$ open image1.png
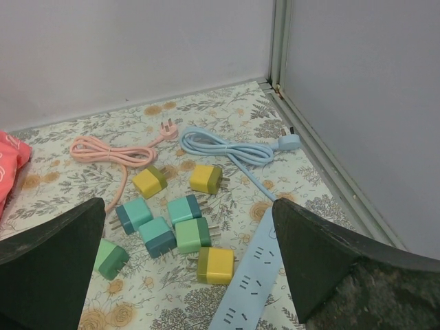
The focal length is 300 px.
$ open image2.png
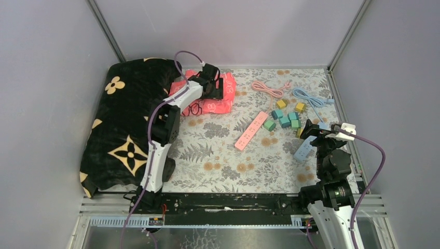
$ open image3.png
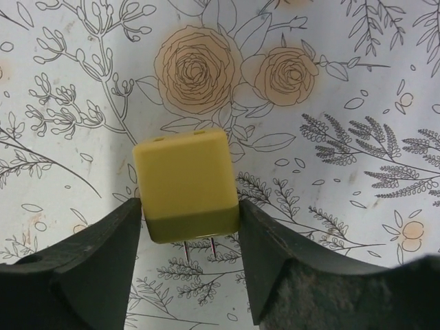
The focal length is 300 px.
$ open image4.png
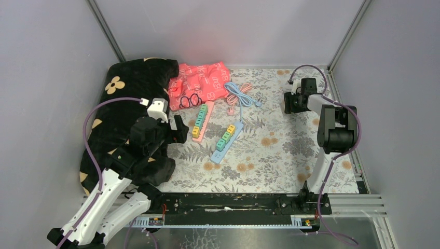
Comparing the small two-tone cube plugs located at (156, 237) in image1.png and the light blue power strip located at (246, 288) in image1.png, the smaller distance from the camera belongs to the light blue power strip.
